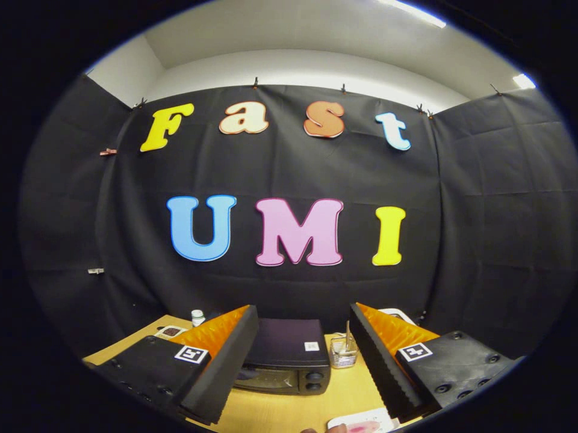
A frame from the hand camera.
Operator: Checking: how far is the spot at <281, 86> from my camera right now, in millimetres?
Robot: It's about 853 mm away.
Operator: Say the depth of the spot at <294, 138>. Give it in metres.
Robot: Maybe 0.842 m.
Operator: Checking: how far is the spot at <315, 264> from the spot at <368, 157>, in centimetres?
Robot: The distance is about 62.0 cm.
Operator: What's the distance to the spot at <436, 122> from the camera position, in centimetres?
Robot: I'd say 85.5 cm.
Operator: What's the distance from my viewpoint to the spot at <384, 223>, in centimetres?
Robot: It's about 82.8 cm away.
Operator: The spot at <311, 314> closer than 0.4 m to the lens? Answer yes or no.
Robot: No
